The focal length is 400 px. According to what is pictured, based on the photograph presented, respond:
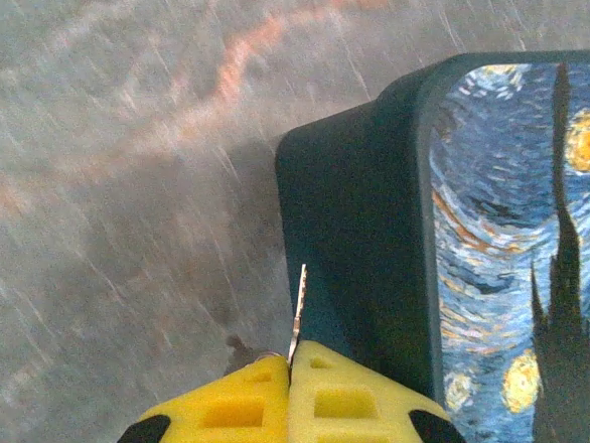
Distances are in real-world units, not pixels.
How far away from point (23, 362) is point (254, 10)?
12.5 cm

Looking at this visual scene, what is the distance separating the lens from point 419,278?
0.214ft

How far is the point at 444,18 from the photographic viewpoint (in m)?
0.152

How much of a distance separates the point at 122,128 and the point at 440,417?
0.106 meters

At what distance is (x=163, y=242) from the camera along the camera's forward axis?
4.73 inches

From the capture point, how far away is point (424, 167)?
0.062 metres

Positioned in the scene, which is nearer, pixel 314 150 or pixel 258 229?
pixel 314 150

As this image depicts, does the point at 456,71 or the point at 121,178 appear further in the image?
the point at 121,178

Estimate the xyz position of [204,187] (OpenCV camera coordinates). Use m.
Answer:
(-0.028, -0.011, 0.124)

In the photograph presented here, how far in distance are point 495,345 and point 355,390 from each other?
1.03 inches

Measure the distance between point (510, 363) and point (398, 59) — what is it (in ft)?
0.367

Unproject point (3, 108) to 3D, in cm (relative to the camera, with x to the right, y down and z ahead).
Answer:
(-7.7, -3.0, 10.2)

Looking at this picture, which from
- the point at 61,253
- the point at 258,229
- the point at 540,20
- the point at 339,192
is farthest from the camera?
the point at 540,20

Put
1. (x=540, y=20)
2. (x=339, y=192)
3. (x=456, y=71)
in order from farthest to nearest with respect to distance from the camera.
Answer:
(x=540, y=20), (x=339, y=192), (x=456, y=71)

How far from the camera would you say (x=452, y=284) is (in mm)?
66

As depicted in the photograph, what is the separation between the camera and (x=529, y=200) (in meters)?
0.070

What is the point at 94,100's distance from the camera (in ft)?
0.360

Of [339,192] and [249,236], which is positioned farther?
[249,236]

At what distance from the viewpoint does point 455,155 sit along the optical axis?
0.209ft

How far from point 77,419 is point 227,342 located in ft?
0.160

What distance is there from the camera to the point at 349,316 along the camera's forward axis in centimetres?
9.0

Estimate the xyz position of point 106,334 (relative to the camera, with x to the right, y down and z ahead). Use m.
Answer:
(-0.056, 0.034, 0.116)

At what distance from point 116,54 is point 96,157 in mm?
30
